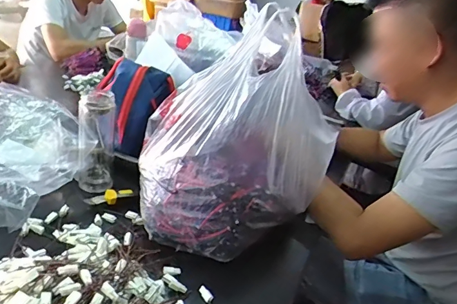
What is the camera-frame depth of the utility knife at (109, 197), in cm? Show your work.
Opposite edges: (84, 201), (135, 194)
Physical size across the line of sight: about 9.4 cm
Size in the image = sqrt((135 - 84)^2 + (201 - 194)^2) = 51 px
Focal length: about 410 px
Distance = focal length * physical size / size in the image = 410 * 9.4 / 51 = 75.6 cm
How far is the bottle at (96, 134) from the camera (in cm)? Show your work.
Opposite edges: (98, 89), (94, 193)
Physical size across the line of sight: about 19.8 cm
Size in the image = sqrt((98 - 94)^2 + (193 - 89)^2) = 104 px
Distance = focal length * physical size / size in the image = 410 * 19.8 / 104 = 78.1 cm
